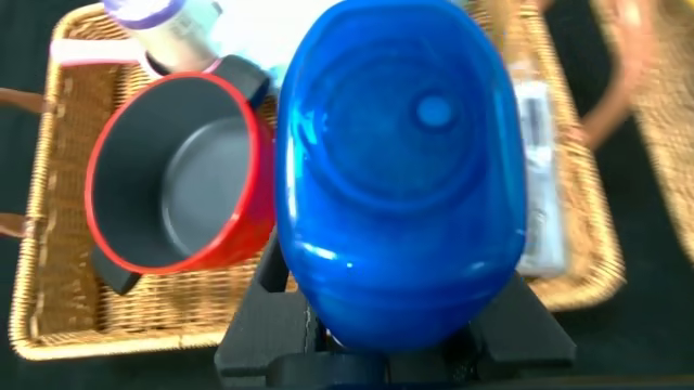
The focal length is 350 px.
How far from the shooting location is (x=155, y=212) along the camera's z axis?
1.036ft

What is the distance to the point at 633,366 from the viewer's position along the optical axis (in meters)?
0.238

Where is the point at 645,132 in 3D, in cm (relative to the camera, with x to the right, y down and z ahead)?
(25.1, -5.0, 28.5)

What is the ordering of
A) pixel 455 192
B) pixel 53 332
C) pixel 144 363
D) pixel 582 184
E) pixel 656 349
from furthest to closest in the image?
pixel 144 363, pixel 53 332, pixel 656 349, pixel 582 184, pixel 455 192

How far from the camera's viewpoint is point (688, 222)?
10.06 inches

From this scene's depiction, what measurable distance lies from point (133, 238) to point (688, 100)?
0.459 metres

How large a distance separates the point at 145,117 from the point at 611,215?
0.378 metres

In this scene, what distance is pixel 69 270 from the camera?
294 millimetres

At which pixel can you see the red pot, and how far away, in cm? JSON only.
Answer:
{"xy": [174, 179], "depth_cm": 32.9}

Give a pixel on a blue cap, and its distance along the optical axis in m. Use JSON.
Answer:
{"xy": [401, 173], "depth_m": 0.057}

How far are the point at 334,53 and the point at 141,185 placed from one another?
11.84 inches

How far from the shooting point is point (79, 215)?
1.025ft

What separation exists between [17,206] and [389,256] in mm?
463

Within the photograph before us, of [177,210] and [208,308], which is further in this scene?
[177,210]

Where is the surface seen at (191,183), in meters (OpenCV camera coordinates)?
(-0.138, -0.009, 0.325)

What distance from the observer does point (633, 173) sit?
10.87 inches

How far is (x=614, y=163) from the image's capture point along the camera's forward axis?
0.282 m

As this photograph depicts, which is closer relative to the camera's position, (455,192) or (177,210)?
(455,192)

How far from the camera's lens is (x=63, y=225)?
29.6 cm
